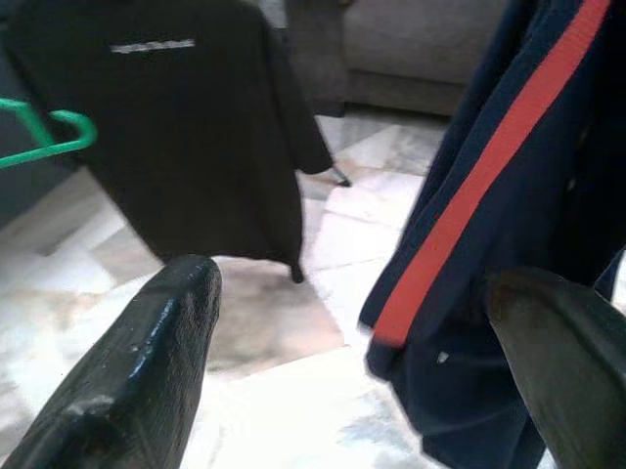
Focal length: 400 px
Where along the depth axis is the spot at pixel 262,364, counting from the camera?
Approximately 866 mm.

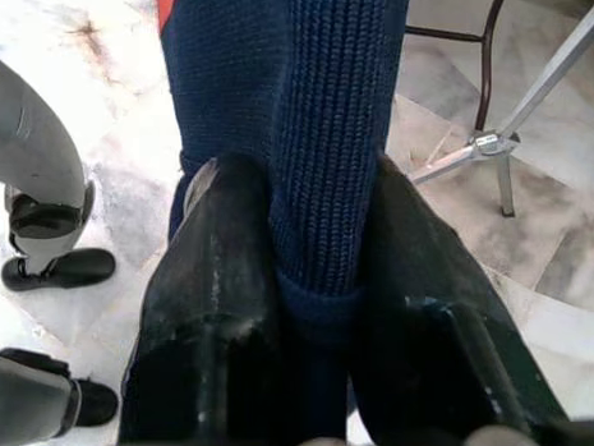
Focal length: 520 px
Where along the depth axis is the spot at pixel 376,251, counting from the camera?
Approximately 64 mm.

